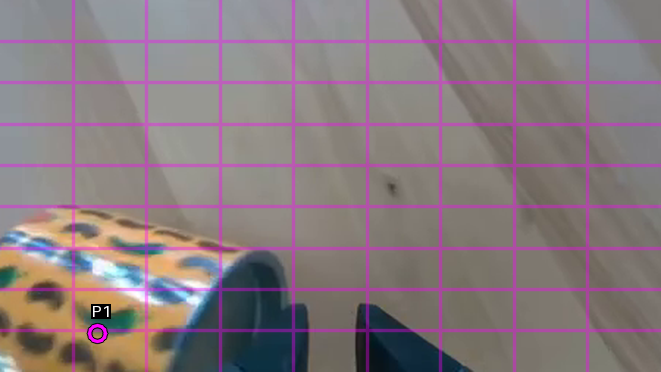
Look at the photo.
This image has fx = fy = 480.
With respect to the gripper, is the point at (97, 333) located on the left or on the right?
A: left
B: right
A
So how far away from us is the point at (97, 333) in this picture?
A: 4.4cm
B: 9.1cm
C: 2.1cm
B
